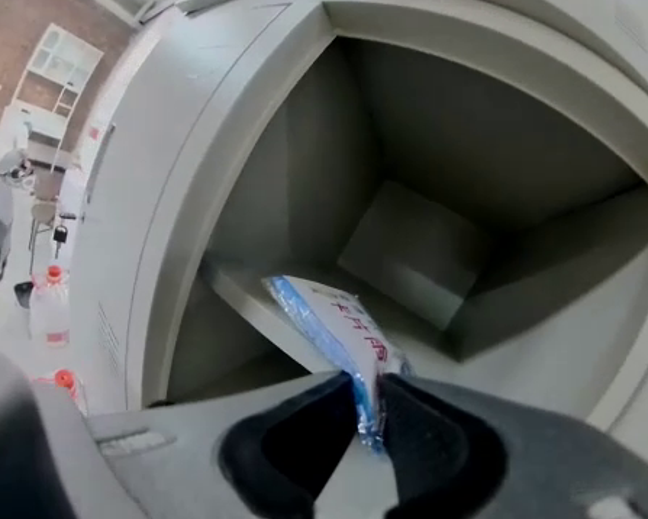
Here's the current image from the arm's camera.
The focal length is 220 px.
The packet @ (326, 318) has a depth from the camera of 11.8 centimeters.
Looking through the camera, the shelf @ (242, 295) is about 17.0 centimeters away.
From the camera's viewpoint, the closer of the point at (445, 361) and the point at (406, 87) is the point at (406, 87).
